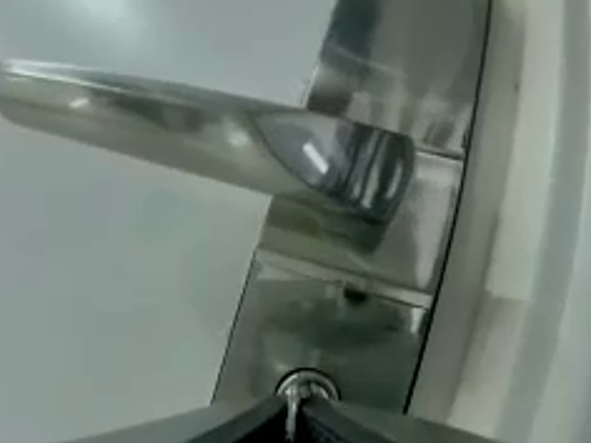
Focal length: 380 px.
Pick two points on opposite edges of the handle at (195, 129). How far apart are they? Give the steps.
Physical span ≈ 2.1 cm
Edges: (186, 171), (205, 91)
Span in pixels = √((205 − 186)² + (171 − 91)²) = 82 px
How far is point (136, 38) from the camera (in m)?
0.18
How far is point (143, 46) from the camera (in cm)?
17.7
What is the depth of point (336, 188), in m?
0.08
